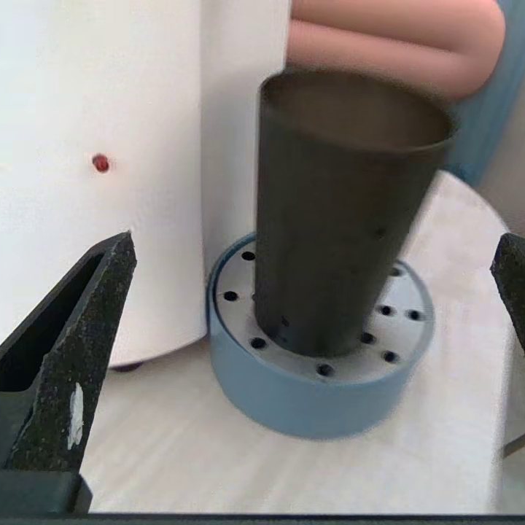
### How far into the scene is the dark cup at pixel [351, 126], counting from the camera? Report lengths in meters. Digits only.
0.207

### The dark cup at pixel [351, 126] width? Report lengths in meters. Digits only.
0.061

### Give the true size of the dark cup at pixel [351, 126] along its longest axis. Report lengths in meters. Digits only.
0.125

